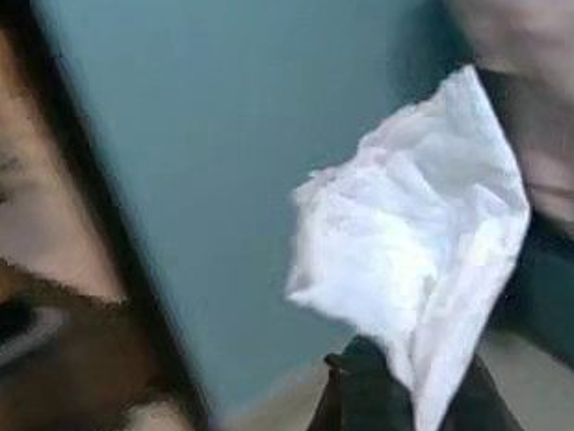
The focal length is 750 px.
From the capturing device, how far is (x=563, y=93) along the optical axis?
2.262 ft

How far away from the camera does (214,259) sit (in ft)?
2.894

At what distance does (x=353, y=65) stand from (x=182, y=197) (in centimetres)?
24.6

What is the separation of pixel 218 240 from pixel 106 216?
0.130 m

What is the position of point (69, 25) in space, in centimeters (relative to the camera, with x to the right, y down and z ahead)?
(-19.9, -17.5, 71.9)

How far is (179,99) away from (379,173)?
2.307ft

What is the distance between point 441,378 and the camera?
0.255ft

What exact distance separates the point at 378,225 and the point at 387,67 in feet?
2.682

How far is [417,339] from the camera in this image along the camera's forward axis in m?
0.085

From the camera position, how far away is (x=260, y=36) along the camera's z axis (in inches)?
31.85

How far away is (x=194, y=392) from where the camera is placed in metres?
0.943

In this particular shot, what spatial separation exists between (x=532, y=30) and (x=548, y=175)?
0.151 m

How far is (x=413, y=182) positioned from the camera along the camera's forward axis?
107 mm

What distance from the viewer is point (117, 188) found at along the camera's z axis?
80.0 centimetres

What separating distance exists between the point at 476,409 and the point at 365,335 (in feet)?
0.070

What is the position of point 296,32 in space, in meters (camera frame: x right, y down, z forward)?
(0.011, -0.197, 0.827)

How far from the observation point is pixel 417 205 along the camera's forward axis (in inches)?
4.10

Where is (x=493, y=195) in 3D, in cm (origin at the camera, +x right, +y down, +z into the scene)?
(2.7, -0.3, 10.0)
